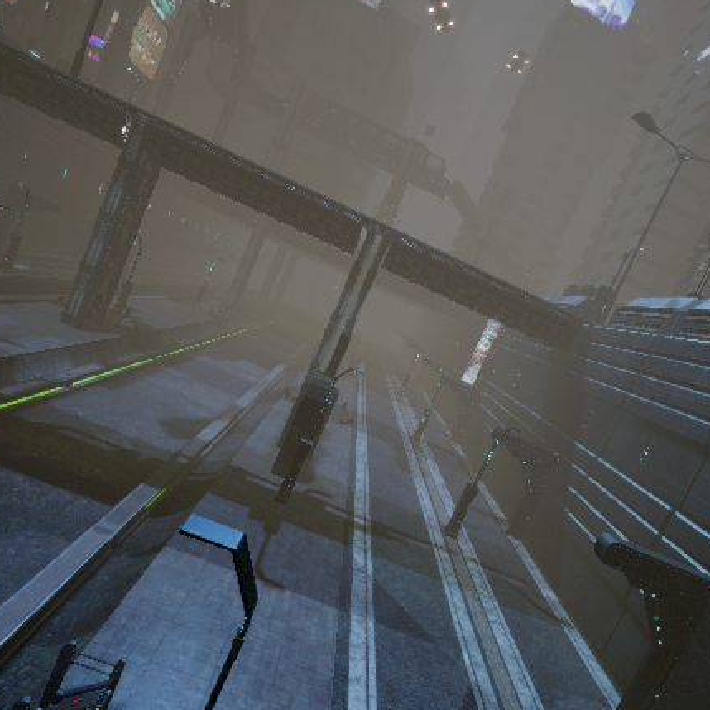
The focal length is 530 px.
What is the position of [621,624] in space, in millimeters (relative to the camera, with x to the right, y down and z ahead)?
(9238, 9349, 17098)

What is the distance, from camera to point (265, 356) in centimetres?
5240

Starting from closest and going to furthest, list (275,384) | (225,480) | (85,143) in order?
1. (225,480)
2. (275,384)
3. (85,143)

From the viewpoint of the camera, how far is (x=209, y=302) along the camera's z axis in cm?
6471

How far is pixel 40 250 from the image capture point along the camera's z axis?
49409mm

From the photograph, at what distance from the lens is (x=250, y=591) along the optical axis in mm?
5080

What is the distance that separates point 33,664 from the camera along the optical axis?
1064 cm

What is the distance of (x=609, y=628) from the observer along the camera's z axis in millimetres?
17568

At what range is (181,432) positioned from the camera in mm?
25456

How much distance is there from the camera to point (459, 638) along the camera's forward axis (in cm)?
1544

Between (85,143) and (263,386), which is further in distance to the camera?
(85,143)

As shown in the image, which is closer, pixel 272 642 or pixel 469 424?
pixel 272 642

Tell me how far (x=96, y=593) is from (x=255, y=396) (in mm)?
21175

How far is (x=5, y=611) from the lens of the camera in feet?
36.0

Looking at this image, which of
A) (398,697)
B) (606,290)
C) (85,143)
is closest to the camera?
(398,697)

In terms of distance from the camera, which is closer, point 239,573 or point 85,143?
point 239,573

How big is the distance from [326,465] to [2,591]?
14.8m

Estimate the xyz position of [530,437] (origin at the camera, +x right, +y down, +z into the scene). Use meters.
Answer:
(10.50, 4.97, 30.37)

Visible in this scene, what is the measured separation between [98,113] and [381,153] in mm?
50457

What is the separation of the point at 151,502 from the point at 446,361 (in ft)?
161

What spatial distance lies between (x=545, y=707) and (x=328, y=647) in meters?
6.42

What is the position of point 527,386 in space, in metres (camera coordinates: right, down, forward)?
(11.78, 2.21, 34.89)

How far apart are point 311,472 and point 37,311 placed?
61.3 ft
